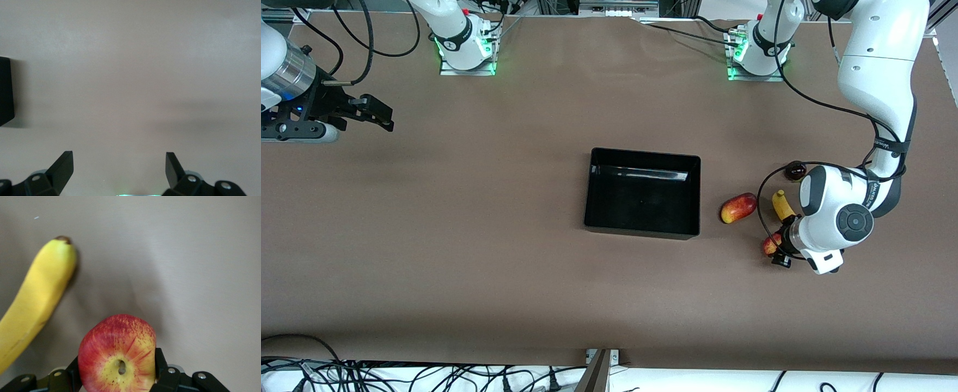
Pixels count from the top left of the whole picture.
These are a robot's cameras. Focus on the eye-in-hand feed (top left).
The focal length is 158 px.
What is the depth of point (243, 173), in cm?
63.9
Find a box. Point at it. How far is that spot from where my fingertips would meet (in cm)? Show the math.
Where the fingertips would meet: at (121, 156), depth ≈ 16.4 cm
Box: at (4, 92), depth ≈ 50.9 cm
Ahead = object depth - fingertip depth = 50.9 - 16.4 = 34.5 cm
Right of the fingertips ≈ -40.2 cm
Down from the fingertips ≈ -8.0 cm
Total distance = √(ahead² + right² + down²) = √(34.5² + (-40.2)² + (-8.0)²) = 53.6 cm
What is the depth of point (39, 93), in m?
0.56
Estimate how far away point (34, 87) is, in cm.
55.4
